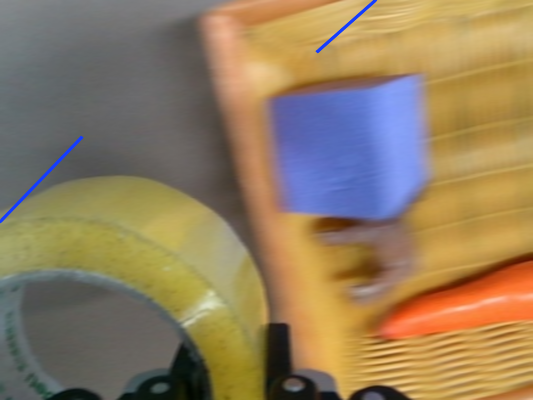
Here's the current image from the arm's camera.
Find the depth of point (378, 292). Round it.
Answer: 13 in
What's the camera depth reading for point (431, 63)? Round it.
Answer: 11 in
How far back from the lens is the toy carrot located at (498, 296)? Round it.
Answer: 13 in
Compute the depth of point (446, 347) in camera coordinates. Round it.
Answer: 13 in
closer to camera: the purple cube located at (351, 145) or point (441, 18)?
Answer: the purple cube located at (351, 145)
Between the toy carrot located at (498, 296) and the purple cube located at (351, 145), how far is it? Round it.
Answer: 7 in
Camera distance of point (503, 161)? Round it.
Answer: 12 in
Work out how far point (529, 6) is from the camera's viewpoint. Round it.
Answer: 11 in
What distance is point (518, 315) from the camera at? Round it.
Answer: 13 in
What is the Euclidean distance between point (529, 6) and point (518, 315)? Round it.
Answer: 8 in
